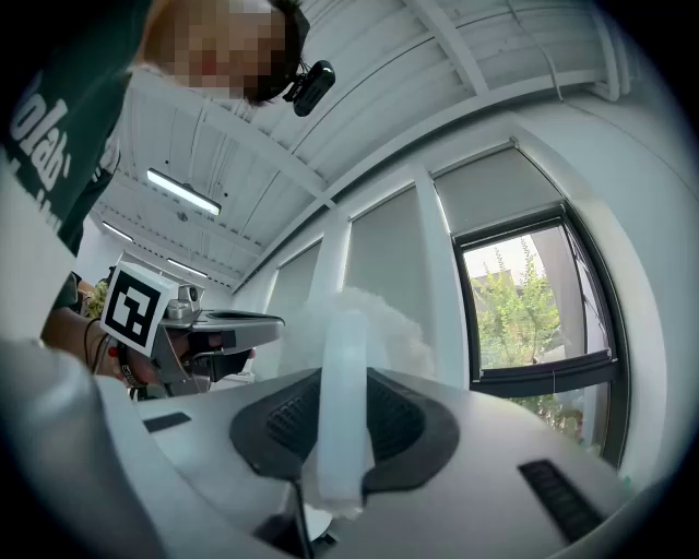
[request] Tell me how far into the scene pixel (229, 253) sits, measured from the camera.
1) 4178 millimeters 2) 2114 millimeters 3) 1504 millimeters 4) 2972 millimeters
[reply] 4) 2972 millimeters
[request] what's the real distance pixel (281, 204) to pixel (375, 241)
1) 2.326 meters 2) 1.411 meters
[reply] 2) 1.411 meters
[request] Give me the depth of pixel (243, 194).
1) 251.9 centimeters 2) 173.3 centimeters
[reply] 2) 173.3 centimeters
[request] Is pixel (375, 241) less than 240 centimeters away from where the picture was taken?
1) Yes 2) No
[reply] 1) Yes
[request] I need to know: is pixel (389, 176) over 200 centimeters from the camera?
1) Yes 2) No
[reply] 2) No
